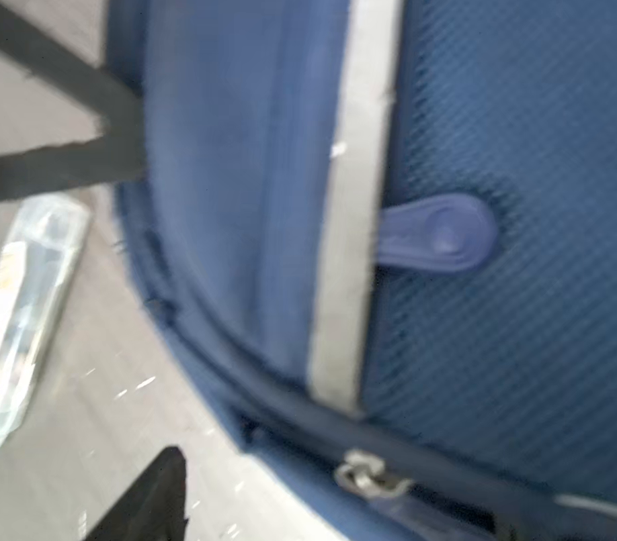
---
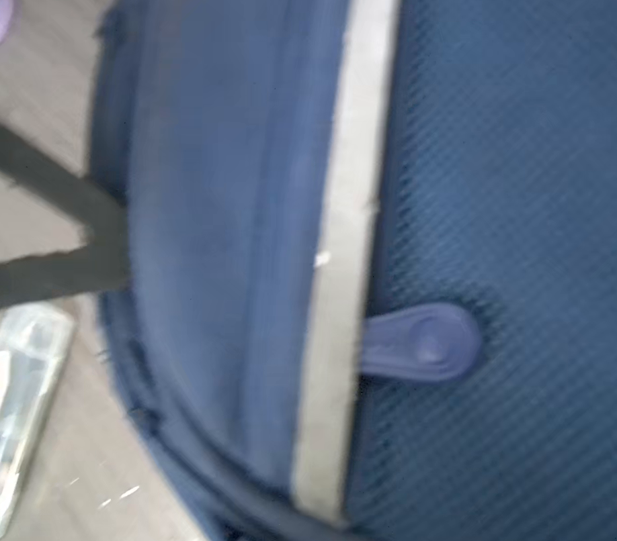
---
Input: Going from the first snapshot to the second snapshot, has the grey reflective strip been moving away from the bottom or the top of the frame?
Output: the top
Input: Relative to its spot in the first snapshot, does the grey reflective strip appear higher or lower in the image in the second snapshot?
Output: lower
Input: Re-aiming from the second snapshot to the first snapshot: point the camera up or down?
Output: down
